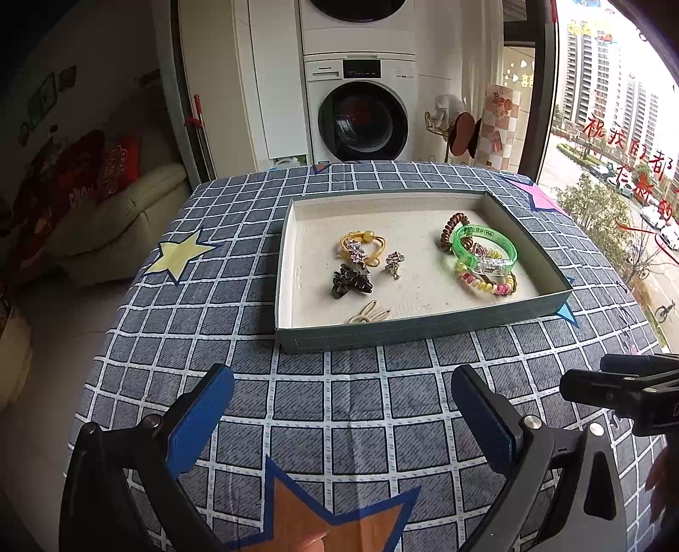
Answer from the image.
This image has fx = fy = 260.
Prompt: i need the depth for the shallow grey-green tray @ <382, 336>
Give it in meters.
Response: Somewhere near 0.198 meters.

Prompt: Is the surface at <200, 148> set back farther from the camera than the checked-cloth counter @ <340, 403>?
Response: yes

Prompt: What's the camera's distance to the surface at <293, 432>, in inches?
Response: 6.4 inches.

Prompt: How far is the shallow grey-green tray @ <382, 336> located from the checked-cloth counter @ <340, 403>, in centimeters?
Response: It comes to 6.0 centimeters.

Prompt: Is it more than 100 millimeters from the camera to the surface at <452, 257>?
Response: yes

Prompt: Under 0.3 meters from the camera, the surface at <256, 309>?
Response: yes

